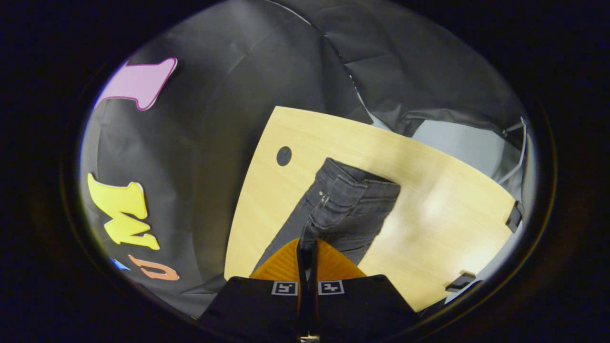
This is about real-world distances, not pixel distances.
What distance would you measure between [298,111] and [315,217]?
0.364 meters

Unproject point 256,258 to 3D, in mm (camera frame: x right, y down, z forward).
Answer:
(-172, 331, 441)

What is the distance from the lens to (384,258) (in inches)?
8.57

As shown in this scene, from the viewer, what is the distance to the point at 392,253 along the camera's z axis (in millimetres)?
211

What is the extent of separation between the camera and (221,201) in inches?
19.35

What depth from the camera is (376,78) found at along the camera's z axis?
0.528 meters

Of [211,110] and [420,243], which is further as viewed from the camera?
[211,110]

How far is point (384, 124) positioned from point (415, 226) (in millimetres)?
924

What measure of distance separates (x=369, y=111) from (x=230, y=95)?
2.728 feet

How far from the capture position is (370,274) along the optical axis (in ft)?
0.740

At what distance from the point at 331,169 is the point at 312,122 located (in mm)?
152

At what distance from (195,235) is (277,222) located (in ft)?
1.246

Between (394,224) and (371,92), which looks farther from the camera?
(371,92)

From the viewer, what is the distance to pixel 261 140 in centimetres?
48.6

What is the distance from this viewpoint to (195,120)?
0.302 m

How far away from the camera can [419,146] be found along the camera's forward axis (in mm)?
210

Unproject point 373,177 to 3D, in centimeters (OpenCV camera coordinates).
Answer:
(12.2, 0.4, 25.5)

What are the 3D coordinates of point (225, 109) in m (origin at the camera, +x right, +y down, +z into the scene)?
(-0.229, -0.214, 0.354)

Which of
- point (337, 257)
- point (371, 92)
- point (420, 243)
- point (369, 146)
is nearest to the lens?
point (337, 257)

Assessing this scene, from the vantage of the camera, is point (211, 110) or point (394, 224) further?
point (211, 110)

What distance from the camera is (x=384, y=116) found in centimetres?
82.5

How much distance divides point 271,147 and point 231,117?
165 mm

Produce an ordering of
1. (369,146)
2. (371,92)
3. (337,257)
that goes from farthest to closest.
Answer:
1. (371,92)
2. (369,146)
3. (337,257)
